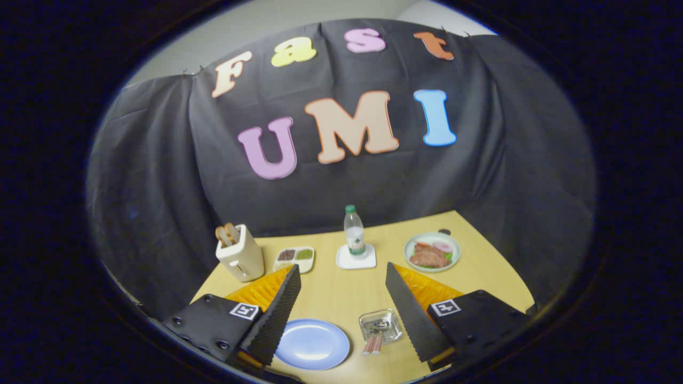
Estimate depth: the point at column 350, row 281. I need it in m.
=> 0.491
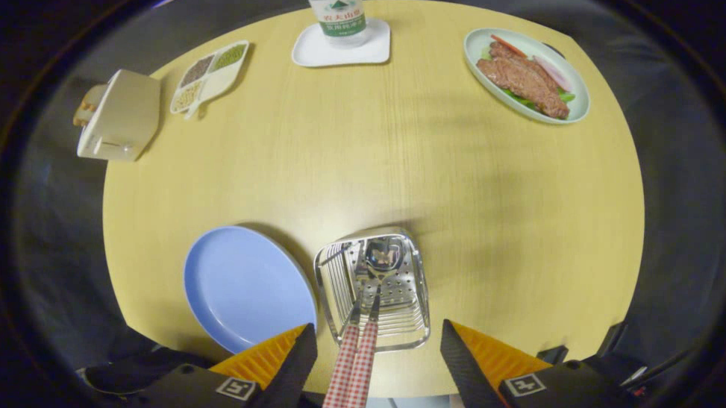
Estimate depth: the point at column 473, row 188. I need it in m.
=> 0.252
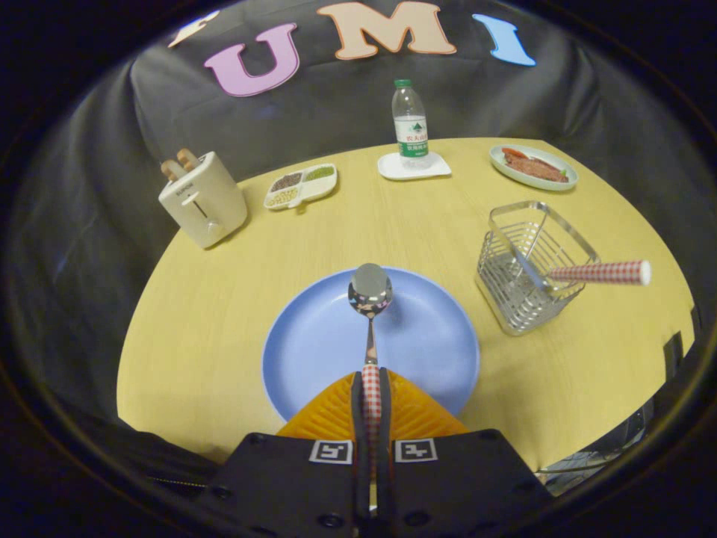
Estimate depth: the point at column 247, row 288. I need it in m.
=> 0.331
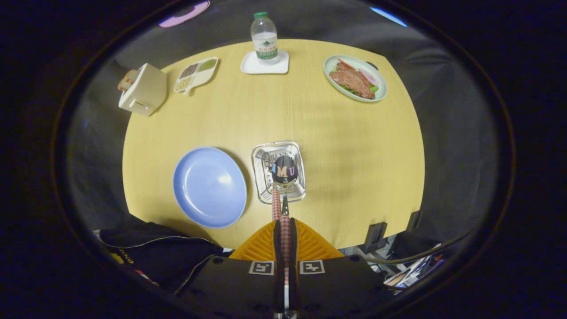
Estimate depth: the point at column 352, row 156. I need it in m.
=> 0.317
